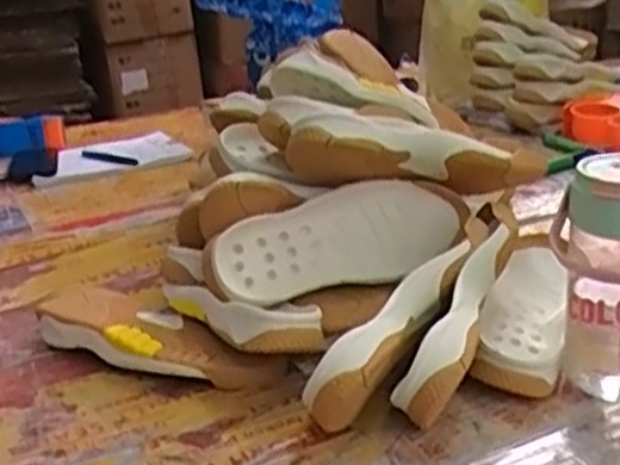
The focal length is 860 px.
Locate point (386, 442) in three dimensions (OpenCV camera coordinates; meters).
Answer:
(0.058, 0.159, 0.651)

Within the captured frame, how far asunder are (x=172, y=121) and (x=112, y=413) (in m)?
1.035

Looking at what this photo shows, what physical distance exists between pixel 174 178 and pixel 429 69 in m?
0.602

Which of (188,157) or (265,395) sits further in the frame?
(188,157)

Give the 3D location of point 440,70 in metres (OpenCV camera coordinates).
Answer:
(0.257, -0.318, 1.697)

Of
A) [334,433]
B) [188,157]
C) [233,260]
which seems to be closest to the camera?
[334,433]

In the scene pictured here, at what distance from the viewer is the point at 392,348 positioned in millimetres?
655

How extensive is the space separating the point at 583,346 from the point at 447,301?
0.386ft

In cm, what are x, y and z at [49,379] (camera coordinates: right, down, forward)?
(-23.4, 13.2, 77.0)

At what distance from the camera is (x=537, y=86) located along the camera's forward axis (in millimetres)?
1450

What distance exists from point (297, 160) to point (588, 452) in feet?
1.183

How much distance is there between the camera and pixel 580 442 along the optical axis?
0.624 metres

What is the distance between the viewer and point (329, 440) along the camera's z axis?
661mm

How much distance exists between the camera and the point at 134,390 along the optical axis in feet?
2.436

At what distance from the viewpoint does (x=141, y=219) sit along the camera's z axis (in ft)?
3.813

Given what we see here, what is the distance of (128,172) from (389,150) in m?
0.777

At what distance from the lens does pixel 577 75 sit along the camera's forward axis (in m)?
1.443

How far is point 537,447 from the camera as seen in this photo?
2.042 ft

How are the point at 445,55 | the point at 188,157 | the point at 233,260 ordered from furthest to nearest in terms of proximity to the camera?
the point at 445,55
the point at 188,157
the point at 233,260

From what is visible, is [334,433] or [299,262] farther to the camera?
[299,262]

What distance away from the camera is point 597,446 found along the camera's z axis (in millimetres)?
617

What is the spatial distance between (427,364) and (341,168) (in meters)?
0.238

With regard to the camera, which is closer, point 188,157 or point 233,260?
point 233,260
